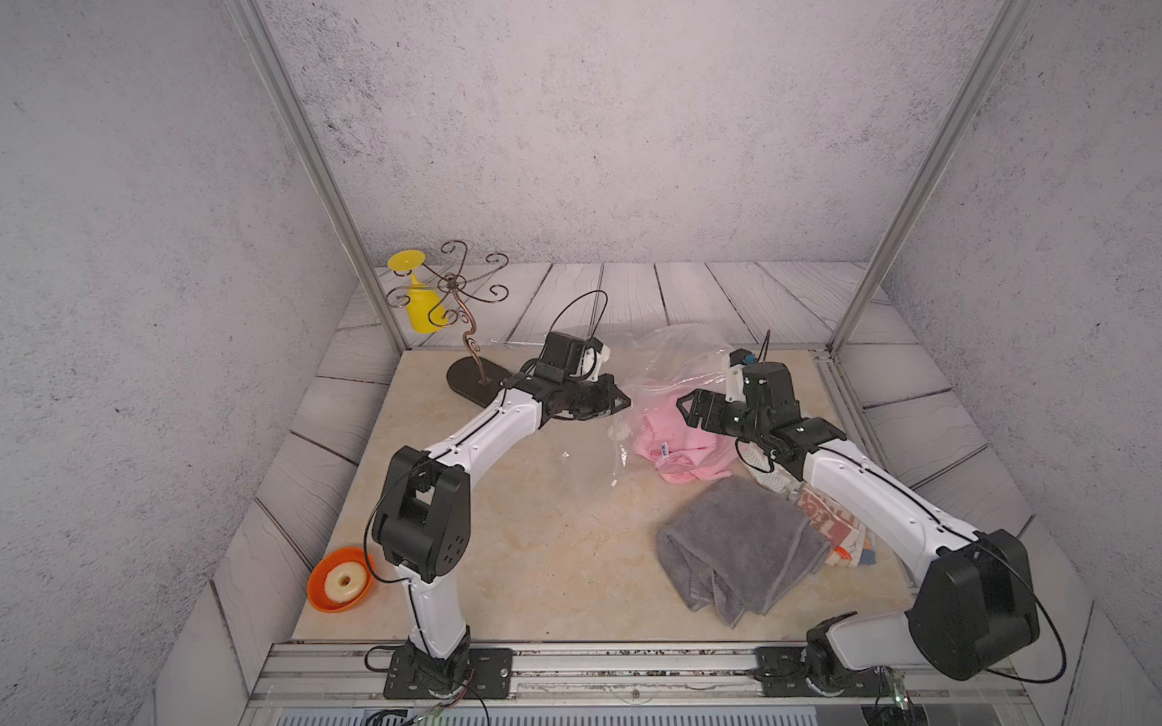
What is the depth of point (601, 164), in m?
0.91
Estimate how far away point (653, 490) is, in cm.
96.4
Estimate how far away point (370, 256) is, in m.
1.05
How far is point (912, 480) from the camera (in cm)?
98.2
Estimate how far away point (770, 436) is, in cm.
63.4
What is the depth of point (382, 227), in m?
1.01
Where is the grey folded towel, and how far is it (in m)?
(736, 550), 0.834 m
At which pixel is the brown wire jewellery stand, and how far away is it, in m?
(453, 282), 0.920 m
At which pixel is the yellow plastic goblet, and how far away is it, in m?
(424, 305), 0.981 m
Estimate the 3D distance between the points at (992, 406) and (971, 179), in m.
0.41
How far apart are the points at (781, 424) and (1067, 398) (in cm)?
41.9
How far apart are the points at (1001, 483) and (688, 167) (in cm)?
79.2
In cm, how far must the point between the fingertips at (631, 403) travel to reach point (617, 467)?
12.8
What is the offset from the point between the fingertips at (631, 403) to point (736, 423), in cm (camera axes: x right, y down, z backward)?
15.3, 2.5, 15.8
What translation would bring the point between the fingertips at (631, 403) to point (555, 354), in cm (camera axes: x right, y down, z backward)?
-13.2, -8.3, 16.0
